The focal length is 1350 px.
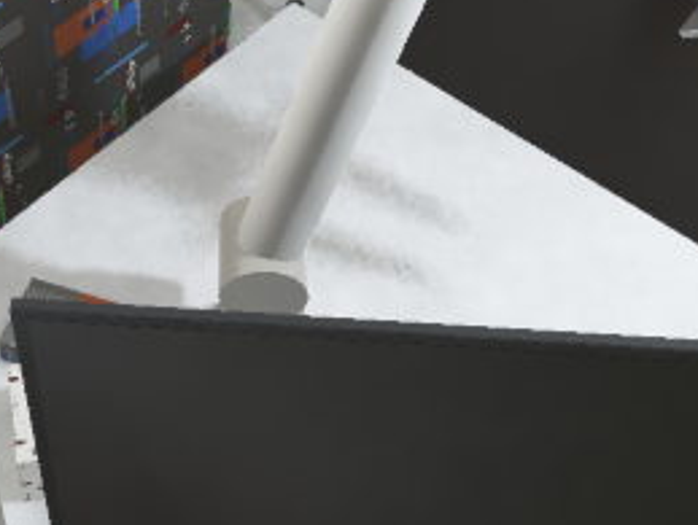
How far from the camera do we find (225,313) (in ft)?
2.333

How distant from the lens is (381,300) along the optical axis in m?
1.275

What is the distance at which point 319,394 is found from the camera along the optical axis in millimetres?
764

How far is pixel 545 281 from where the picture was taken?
4.281 ft

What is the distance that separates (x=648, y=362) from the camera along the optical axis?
73.3cm

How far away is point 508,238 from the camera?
133.2 centimetres

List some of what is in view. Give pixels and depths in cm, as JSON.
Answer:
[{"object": "monitor", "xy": [518, 502], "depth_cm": 86.2}]
